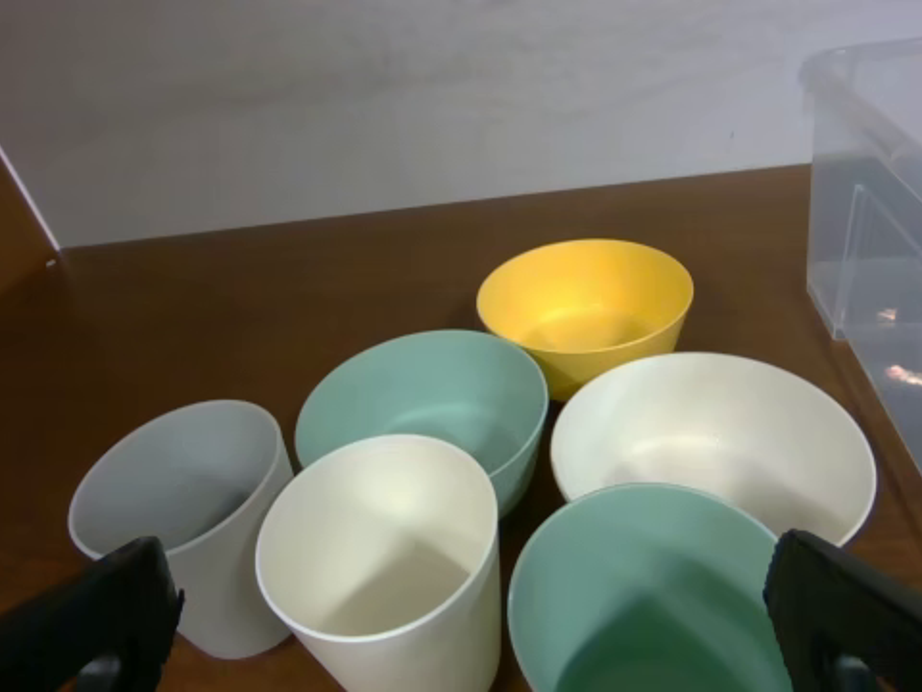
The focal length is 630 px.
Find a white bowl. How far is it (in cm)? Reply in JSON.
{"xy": [703, 421], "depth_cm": 29.5}
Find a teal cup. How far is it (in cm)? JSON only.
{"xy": [636, 612], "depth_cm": 21.2}
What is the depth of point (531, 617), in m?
0.178
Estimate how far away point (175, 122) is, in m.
0.585
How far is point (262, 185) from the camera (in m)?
0.614
